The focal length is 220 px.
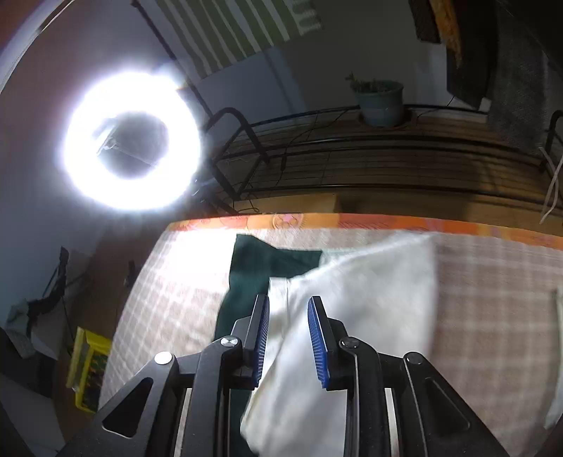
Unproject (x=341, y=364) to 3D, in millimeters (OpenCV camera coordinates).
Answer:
(21, 45, 67)

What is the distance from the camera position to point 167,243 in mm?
491

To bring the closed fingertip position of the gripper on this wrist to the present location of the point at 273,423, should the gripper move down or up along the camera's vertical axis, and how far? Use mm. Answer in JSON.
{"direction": "down", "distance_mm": 155}

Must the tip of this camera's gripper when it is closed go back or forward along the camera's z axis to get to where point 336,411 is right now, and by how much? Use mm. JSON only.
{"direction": "forward", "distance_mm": 31}

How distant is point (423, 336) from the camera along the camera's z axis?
0.567 feet

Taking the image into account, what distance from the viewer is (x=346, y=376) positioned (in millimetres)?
62

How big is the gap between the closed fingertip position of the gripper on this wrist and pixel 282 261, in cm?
16.6

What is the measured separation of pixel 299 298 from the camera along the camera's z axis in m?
0.24

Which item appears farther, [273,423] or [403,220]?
[403,220]

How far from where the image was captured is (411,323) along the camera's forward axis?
0.611 ft

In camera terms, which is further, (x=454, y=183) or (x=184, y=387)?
(x=454, y=183)

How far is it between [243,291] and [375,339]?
186mm

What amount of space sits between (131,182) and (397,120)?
2.234ft

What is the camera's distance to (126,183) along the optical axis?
1.013 ft

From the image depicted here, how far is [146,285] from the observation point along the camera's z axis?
441 millimetres

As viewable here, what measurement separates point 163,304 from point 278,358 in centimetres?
28.3

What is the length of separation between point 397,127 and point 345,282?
523mm

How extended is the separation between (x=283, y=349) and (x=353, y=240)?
0.529 feet

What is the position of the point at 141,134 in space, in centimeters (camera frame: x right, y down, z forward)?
(-23.0, -17.4, 25.8)

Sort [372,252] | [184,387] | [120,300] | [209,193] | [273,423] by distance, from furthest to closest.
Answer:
[120,300]
[209,193]
[372,252]
[273,423]
[184,387]

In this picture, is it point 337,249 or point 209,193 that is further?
point 209,193

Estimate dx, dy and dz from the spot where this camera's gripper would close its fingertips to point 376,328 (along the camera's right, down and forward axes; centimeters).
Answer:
(9.7, 5.5, 7.2)

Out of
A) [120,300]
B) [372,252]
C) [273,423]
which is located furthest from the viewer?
[120,300]

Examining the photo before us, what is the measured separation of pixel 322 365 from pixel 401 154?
908 mm

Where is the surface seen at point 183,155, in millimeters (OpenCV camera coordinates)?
(-175, -152, 325)

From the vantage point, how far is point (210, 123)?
754 mm

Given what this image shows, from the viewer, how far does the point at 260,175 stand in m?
1.00
